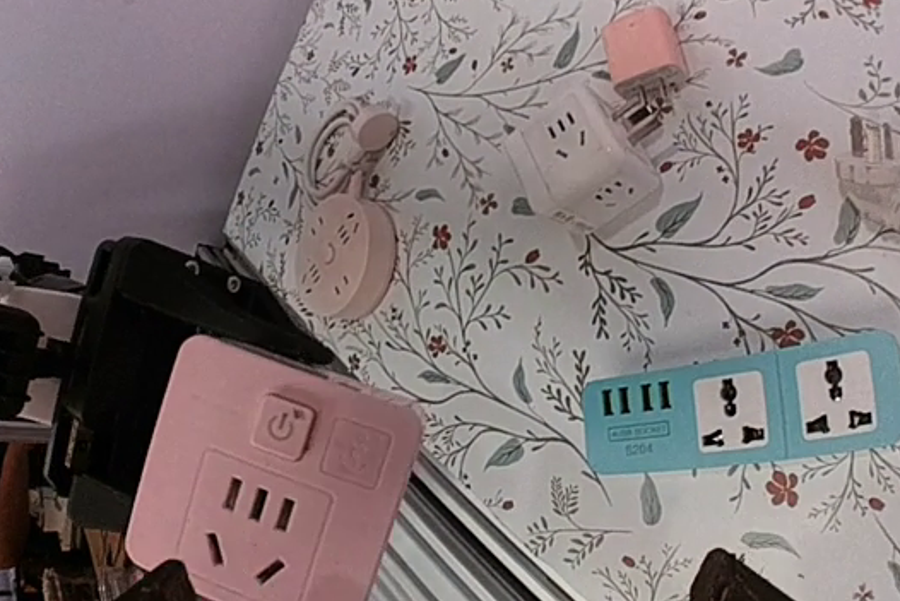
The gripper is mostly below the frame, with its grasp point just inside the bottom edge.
| finger-to-small pink adapter seen at (645, 55) gap | 29.0 cm. |
| finger-to-white cube socket seen at (580, 154) gap | 23.1 cm. |
| finger-to-plug seen at (868, 163) gap | 23.8 cm. |
